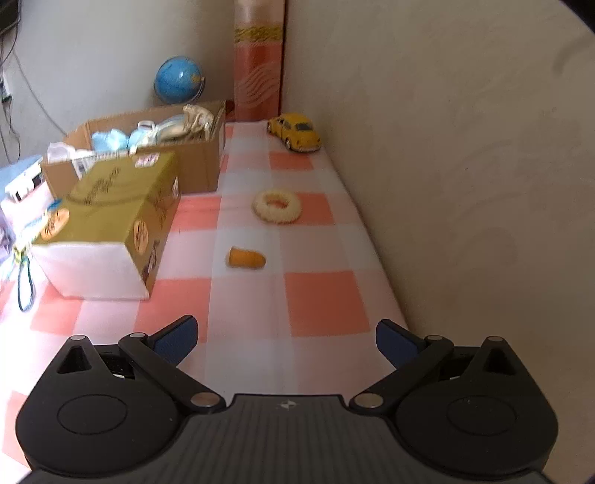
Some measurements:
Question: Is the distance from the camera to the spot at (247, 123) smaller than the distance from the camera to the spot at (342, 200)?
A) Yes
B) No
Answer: B

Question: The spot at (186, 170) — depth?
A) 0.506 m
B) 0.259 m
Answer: B

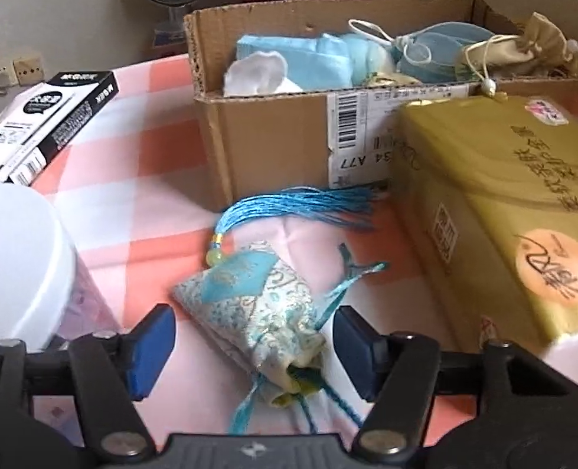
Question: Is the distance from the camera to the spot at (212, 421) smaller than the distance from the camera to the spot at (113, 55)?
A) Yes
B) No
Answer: A

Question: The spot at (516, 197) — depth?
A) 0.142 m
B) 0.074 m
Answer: A

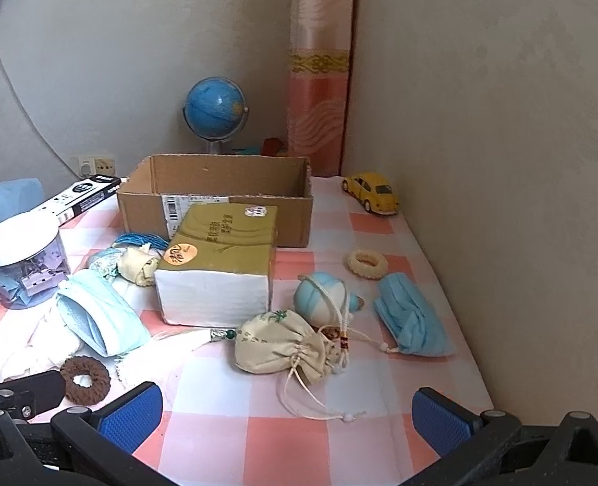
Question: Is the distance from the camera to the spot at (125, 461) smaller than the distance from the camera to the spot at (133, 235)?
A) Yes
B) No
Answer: A

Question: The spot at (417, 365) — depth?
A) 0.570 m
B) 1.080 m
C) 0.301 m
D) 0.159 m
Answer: C

